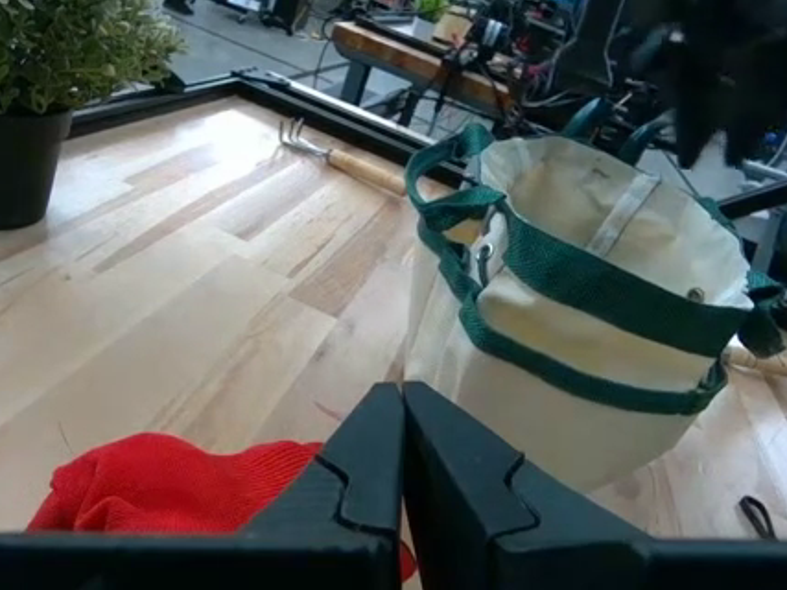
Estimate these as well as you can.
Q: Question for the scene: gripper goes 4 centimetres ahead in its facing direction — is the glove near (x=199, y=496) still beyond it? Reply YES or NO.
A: YES
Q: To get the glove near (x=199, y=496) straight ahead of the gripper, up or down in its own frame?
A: down
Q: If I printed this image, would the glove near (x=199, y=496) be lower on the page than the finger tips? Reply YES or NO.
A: YES
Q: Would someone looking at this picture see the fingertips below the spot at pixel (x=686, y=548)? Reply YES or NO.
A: NO
